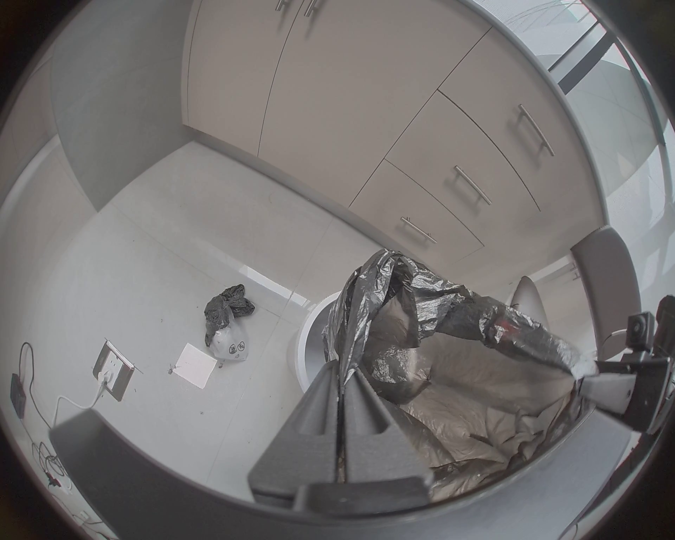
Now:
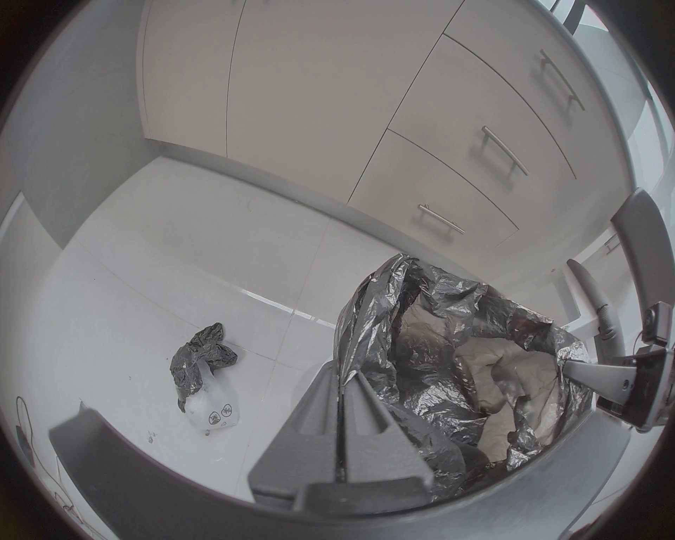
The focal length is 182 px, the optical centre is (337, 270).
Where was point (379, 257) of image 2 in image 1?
[368, 252]
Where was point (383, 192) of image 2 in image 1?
[375, 204]
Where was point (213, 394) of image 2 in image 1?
[235, 332]
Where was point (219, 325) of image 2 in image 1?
[242, 286]
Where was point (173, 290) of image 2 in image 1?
[206, 257]
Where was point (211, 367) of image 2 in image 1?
[234, 314]
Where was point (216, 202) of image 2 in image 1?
[243, 191]
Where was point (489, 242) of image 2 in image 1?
[458, 253]
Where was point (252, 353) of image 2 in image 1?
[264, 309]
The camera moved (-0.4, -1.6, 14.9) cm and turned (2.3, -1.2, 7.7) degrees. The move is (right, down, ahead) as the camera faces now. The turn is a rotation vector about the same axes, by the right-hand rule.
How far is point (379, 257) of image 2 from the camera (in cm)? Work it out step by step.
In image 1: (368, 252)
Lens distortion: small
Corrected for the turn = (368, 252) rotated by (-2.3, 1.2, -7.7) degrees = (370, 255)
Shift in x = 370 - 379 = -9 px, too small to triangulate
Depth ≈ 58.5 cm
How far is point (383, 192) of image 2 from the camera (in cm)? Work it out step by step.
In image 1: (375, 204)
Lens distortion: small
Corrected for the turn = (375, 204) rotated by (-2.3, 1.2, -7.7) degrees = (370, 207)
Shift in y = 207 - 192 = 15 px
Pixels from centre = 207 - 270 = -63 px
Depth = (focal length × move down - pixels from centre × move ahead) / shift = (182 × (-1.6) - (-63) × 14.9) / 15 = (-291.2 - (-938.7)) / 15 = 647.5 / 15 = 43.2 cm
